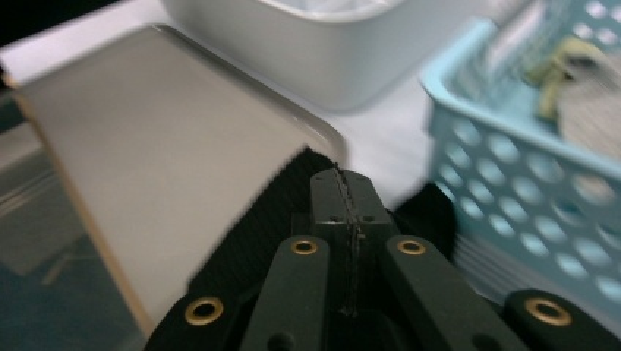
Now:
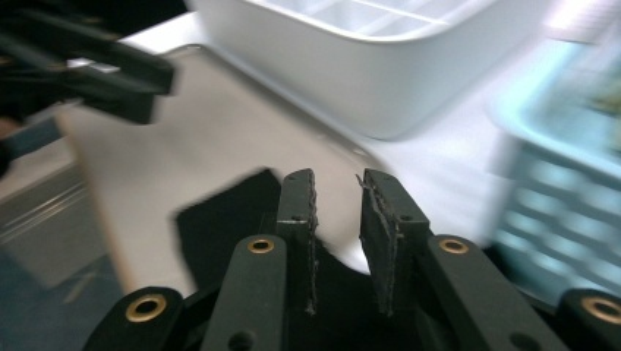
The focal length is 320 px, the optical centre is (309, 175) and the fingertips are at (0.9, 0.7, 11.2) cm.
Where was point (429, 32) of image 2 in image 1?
[372, 13]
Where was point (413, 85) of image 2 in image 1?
[362, 62]
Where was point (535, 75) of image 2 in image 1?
[460, 49]
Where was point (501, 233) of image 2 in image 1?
[435, 182]
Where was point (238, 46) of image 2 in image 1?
[199, 25]
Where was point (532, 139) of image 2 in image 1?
[454, 104]
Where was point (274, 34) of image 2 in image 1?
[234, 13]
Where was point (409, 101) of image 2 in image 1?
[359, 76]
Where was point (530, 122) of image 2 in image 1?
[453, 89]
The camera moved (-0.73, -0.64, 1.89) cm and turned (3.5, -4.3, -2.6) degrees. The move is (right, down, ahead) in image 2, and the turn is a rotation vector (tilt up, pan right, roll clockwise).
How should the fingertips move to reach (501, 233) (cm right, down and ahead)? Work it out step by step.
Same point in image 1: (435, 182)
Lens distortion: small
Corrected for the turn = (435, 182) rotated by (-3.5, 4.3, 2.6) degrees = (463, 209)
Parallax in x = 463 − 501 = -38 px
Pixels from centre = 463 − 309 = 154 px
Depth = (focal length × move right − pixels from centre × move ahead) ÷ parallax = (320 × (-0.73) − 154 × 1.89) ÷ (-38) = (-233.6 − 291.06) ÷ (-38) = -524.66 ÷ (-38) = 13.8 cm
Right of the camera = (x − centre x) × depth ÷ focal length = (501 − 309) × 13.8 ÷ 320 = 8.3 cm
Down from the camera = (y − centre y) × depth ÷ focal length = (233 − 175) × 13.8 ÷ 320 = 2.5 cm
Offset = (right, down, depth) − fingertips = (8.3, 2.5, 13.8) − (0.9, 0.7, 11.2) = (7.4, 1.8, 2.6) cm
Between the fingers? no
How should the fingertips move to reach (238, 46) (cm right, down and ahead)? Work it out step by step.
Same point in image 1: (199, 25)
Lens distortion: small
Corrected for the turn = (199, 25) rotated by (-3.5, 4.3, 2.6) degrees = (234, 47)
Parallax in x = 234 − 238 = -4 px, too small to triangulate
Depth by eye ≈ 30.5 cm
Right of the camera ≈ -6.9 cm
Down from the camera ≈ -12.5 cm
Offset = (right, down, depth) − fingertips = (-6.9, -12.5, 30.5) − (0.9, 0.7, 11.2) = (-7.8, -13.2, 19.3) cm
Between the fingers? no
